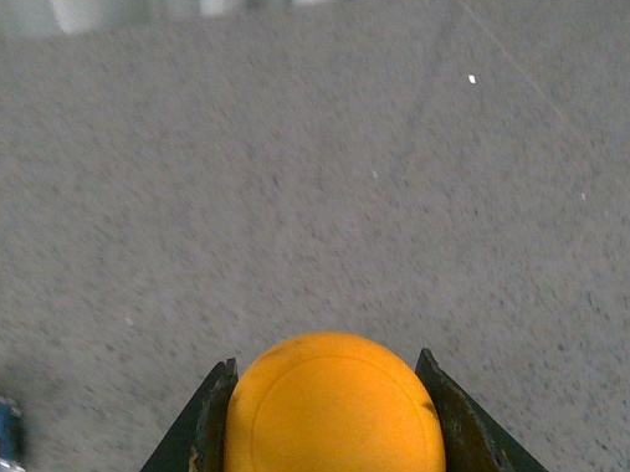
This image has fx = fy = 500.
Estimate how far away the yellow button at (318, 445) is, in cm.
7.9
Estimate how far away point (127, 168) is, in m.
0.312
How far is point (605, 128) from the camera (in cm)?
35.9
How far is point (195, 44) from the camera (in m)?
0.401
